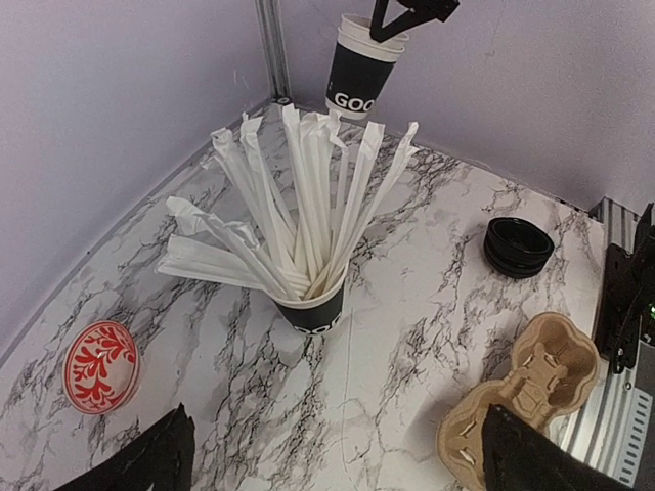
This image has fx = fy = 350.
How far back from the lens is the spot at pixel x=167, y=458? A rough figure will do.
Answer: 3 inches
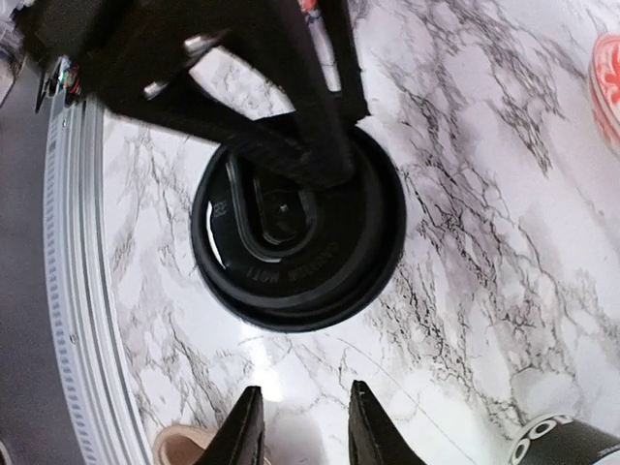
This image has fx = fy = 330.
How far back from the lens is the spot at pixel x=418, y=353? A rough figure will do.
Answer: 8 inches
